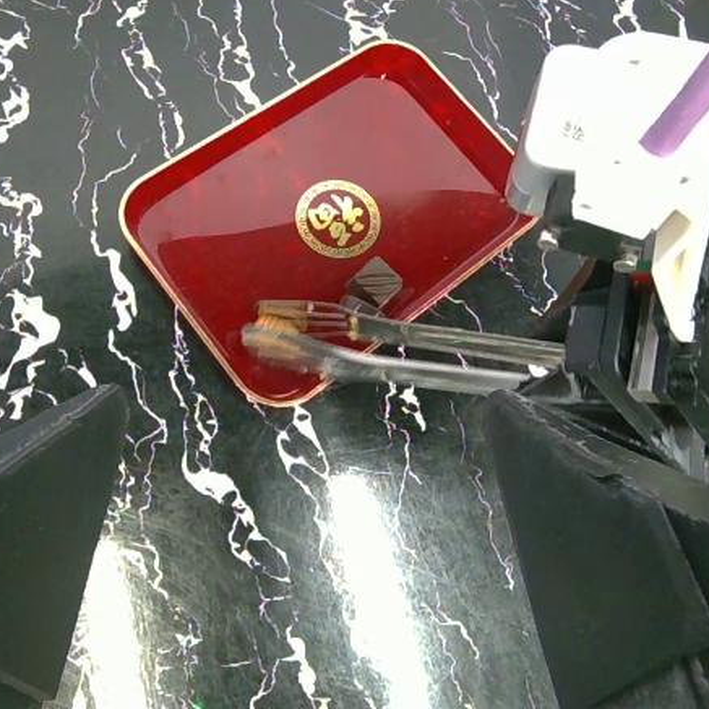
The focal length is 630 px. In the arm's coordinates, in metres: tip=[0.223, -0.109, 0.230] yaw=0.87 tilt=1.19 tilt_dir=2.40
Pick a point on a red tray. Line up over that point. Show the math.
Red tray: pixel (263, 206)
Going straight down, the gripper lands at: (261, 480)
Offset right in the image ≈ -0.006 m
Offset up in the image ≈ 0.170 m
Image right, in the arm's axes = (cos(yaw), sin(yaw)) = (cos(0.87), sin(0.87)) = (0.645, 0.764)
Image up, in the arm's axes = (-sin(yaw), cos(yaw)) = (-0.764, 0.645)
Move = offset right · image right + offset up · image up = -0.006 · (0.645, 0.764) + 0.170 · (-0.764, 0.645) = (-0.134, 0.105) m
Goal = tip + move = (0.223, -0.109) + (-0.134, 0.105) = (0.089, -0.004) m
Distance to move = √((-0.134)² + 0.105²) = 0.170 m
Already lined up (within 0.02 m)? 0.170 ≥ 0.02, so no
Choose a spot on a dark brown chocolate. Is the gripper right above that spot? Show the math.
Dark brown chocolate: pixel (375, 279)
Going straight down, the gripper lands at: (261, 480)
Offset right in the image ≈ 0.063 m
Offset up in the image ≈ 0.119 m
Image right, in the arm's axes = (cos(yaw), sin(yaw)) = (cos(0.87), sin(0.87)) = (0.645, 0.764)
Image up, in the arm's axes = (-sin(yaw), cos(yaw)) = (-0.764, 0.645)
Move = offset right · image right + offset up · image up = 0.063 · (0.645, 0.764) + 0.119 · (-0.764, 0.645) = (-0.050, 0.125) m
Goal = tip + move = (0.223, -0.109) + (-0.050, 0.125) = (0.173, 0.016) m
Distance to move = √((-0.050)² + 0.125²) = 0.135 m
Lined up (within 0.02 m)? 0.135 ≥ 0.02, so no
